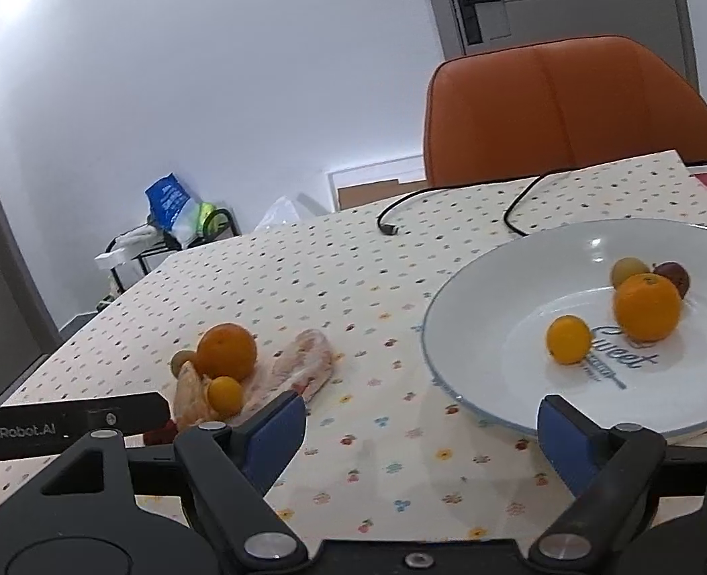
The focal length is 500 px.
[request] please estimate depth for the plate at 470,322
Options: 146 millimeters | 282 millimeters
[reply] 282 millimeters
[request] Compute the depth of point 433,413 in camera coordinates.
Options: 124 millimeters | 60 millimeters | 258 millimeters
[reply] 258 millimeters
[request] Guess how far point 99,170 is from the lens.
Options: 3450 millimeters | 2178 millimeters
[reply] 2178 millimeters
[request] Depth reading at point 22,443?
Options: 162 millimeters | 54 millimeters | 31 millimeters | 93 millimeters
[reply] 162 millimeters
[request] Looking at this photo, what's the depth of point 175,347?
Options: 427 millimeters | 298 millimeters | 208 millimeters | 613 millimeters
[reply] 427 millimeters
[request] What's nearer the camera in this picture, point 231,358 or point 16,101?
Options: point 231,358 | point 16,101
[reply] point 231,358
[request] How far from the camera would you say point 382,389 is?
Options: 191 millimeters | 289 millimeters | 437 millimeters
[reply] 289 millimeters
